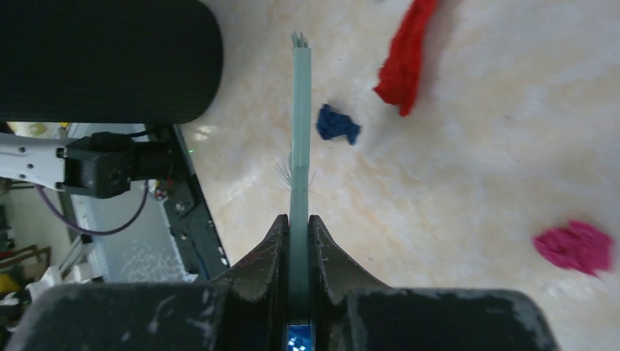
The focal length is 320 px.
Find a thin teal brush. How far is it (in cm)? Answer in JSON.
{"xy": [300, 131], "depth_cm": 15.7}
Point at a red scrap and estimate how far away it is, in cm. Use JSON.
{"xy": [405, 51], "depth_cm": 26.1}
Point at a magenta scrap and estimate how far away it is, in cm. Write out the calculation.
Pixel: (573, 248)
Edge pixels: (567, 268), (580, 221)
Span in the image = √((580 − 567)² + (268 − 221)²) = 49 px
Physical span ≈ 3.3 cm
Depth = focal length × physical span / span in the image = 320 × 3.3 / 49 = 21.6 cm
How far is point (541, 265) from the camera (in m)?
0.231
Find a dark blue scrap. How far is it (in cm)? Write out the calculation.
Pixel: (338, 124)
Edge pixels: (318, 118), (357, 135)
Span in the image = √((357 − 318)² + (135 − 118)²) = 43 px
Physical span ≈ 4.4 cm
Depth = focal length × physical span / span in the image = 320 × 4.4 / 43 = 32.7 cm
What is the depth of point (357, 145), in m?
0.318
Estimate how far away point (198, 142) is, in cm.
48.8
